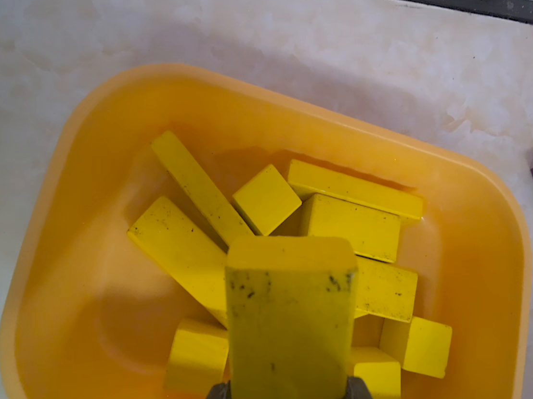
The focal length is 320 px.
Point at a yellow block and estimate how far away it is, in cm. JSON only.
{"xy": [291, 278], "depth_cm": 6.7}
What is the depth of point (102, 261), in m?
0.19
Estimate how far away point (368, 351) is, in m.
0.21
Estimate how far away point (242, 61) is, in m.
0.23
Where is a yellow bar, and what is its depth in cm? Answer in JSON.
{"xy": [310, 180], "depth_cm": 19.5}
